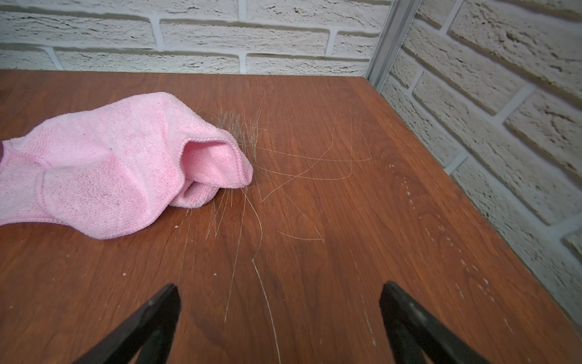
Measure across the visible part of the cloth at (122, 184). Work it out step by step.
True size ≈ 11.6 cm
Opposite edges: (102, 106), (135, 231)
Size in the image = √((135 - 102)² + (231 - 106)²) = 129 px
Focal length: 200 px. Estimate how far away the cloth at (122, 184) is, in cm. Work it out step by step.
Distance from the camera = focal length · true size / size in the image = 200 · 11.6 / 129 = 18.0 cm
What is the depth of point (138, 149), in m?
0.173
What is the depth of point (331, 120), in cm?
30.4
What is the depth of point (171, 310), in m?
0.085
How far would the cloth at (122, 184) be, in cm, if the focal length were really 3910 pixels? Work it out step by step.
Distance from the camera = focal length · true size / size in the image = 3910 · 11.6 / 129 = 351.6 cm
